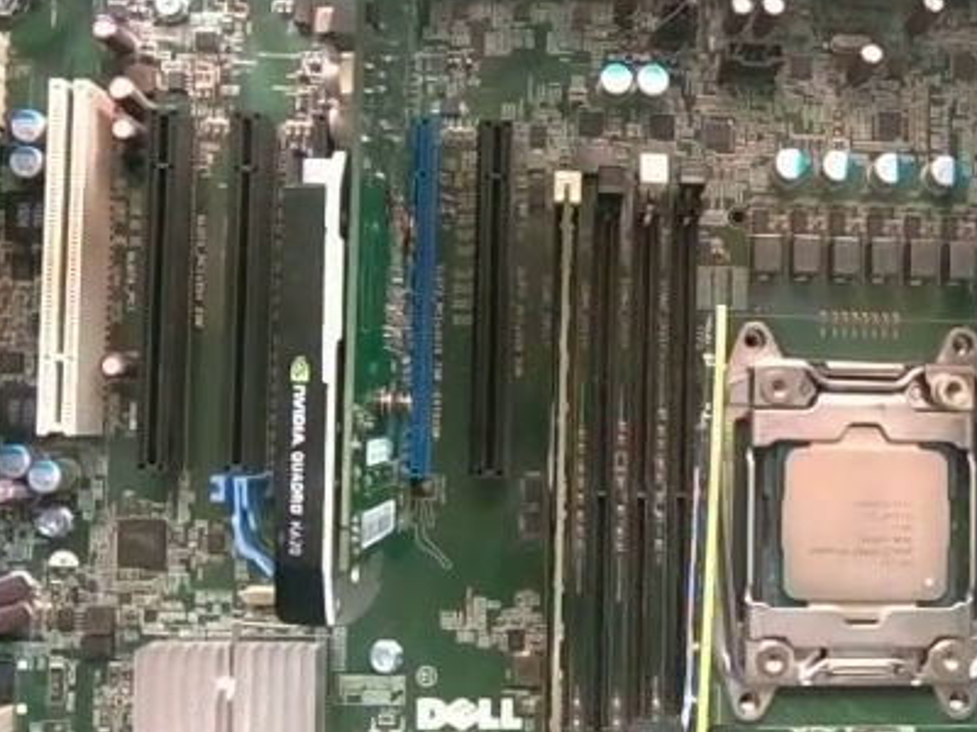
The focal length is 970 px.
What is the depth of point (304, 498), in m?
0.177
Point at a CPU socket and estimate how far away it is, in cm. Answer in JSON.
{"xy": [858, 486], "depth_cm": 24.8}
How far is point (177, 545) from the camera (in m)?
0.243
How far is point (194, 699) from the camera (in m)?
0.231
